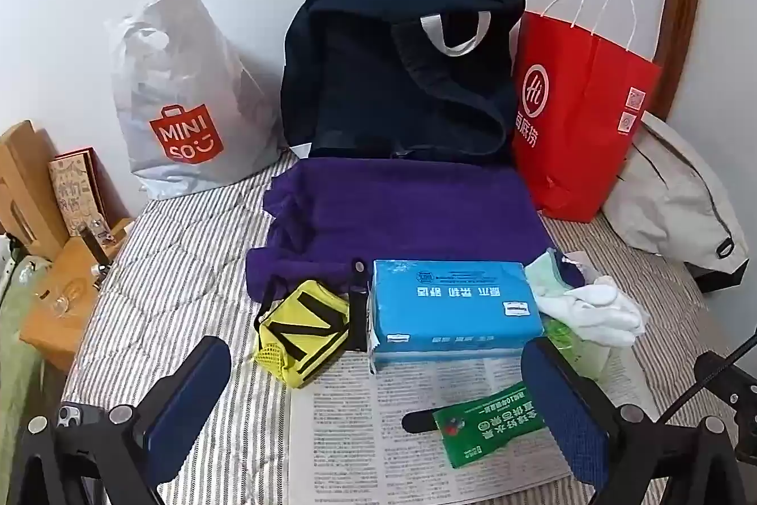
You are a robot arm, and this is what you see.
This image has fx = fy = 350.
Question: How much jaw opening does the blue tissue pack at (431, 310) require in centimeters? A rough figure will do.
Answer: 9 cm.

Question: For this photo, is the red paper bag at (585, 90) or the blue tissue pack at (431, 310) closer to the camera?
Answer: The blue tissue pack.

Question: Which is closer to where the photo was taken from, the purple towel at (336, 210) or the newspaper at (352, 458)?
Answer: The newspaper.

